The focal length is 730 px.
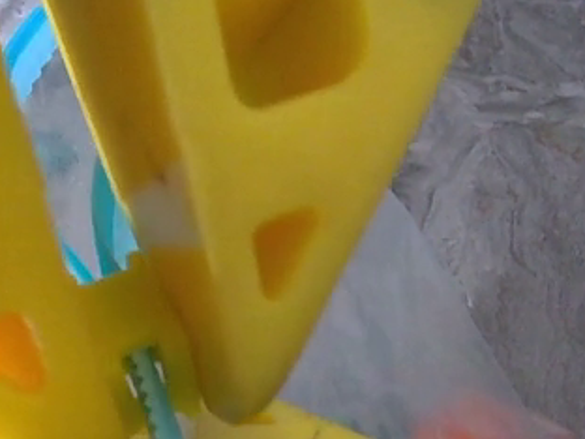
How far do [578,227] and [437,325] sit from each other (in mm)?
101

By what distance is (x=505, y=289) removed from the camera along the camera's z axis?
0.427 m

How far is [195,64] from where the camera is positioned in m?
0.045

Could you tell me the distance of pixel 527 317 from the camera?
41.4 cm

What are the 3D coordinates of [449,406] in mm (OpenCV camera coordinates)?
(76, 91, 387)

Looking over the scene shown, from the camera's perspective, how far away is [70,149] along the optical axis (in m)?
0.580

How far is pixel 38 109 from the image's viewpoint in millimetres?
630

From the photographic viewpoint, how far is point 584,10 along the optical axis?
56.2 cm

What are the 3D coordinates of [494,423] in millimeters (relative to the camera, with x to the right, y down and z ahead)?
(95, 96, 380)

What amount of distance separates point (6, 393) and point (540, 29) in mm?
572

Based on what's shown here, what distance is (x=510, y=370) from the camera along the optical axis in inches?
15.60

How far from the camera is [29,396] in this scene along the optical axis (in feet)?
0.146

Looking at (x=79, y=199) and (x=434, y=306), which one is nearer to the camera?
(x=434, y=306)

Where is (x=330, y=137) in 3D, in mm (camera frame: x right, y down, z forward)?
(3, -6, 51)

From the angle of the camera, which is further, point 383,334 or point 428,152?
point 428,152

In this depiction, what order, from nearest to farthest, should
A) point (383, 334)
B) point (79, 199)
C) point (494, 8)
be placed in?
point (383, 334), point (79, 199), point (494, 8)

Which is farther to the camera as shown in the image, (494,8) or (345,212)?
(494,8)

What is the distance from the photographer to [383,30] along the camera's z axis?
0.051m

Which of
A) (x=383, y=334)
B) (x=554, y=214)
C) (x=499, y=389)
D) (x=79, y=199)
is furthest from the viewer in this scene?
(x=79, y=199)

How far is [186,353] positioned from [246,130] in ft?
0.087

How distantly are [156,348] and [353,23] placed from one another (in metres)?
0.034

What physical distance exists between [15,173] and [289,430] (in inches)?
1.91

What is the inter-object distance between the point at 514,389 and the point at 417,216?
4.79 inches
